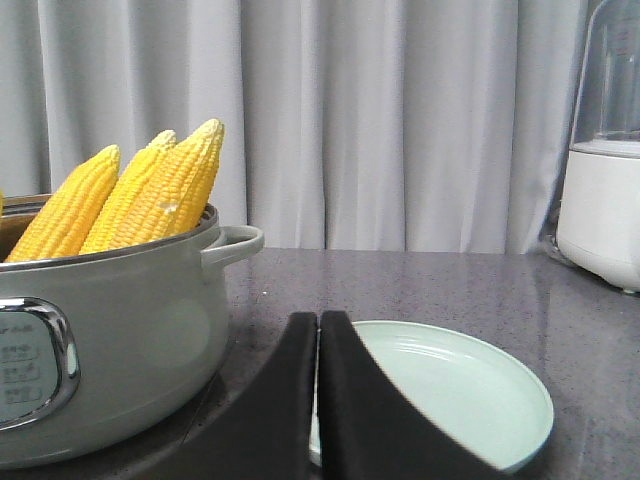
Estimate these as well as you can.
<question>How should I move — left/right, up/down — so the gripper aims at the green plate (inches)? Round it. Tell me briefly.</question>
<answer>Roughly 4 inches right and 7 inches down.</answer>
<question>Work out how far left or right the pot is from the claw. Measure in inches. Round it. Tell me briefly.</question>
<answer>5 inches left, approximately.</answer>
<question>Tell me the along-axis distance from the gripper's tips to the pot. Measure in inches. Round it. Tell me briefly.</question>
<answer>Around 6 inches forward.</answer>
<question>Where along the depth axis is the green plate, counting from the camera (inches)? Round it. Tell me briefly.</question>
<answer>15 inches.</answer>
